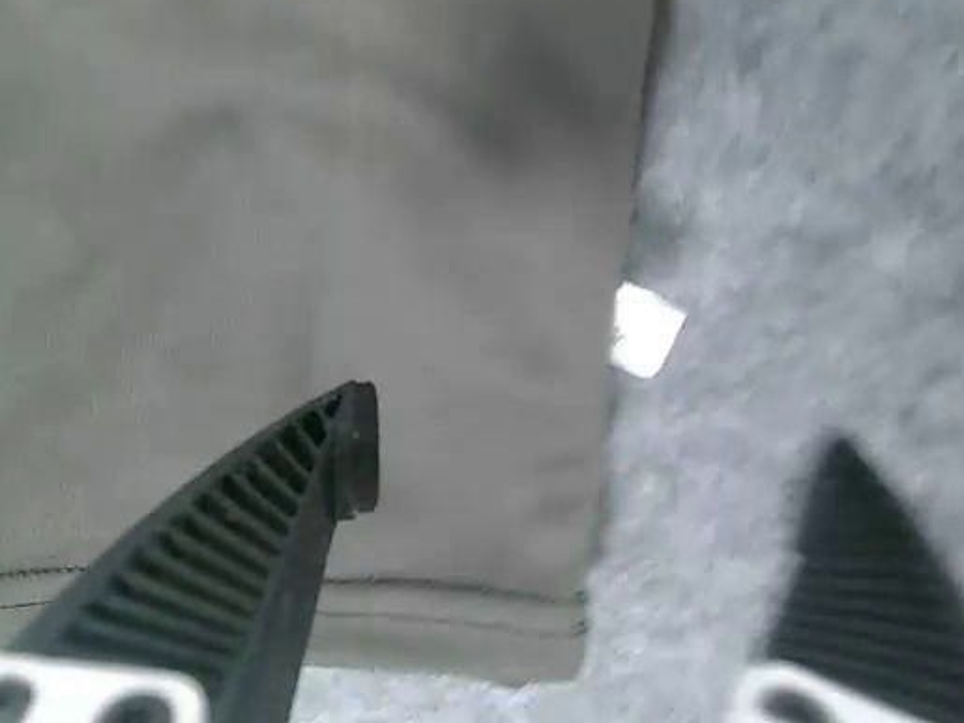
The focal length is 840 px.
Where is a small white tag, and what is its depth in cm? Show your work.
Pixel: (646, 332)
Edge pixels: (620, 368), (656, 295)
Apparent size = √((656 - 620)² + (368 - 295)²) = 81 px
Physical size ≈ 1.8 cm
Distance = focal length · physical size / apparent size = 840 · 1.8 / 81 = 18.7 cm
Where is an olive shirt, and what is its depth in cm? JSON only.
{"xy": [234, 199], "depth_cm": 18.8}
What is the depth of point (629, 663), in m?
0.207
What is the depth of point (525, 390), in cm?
19.2
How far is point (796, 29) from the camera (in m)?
0.167
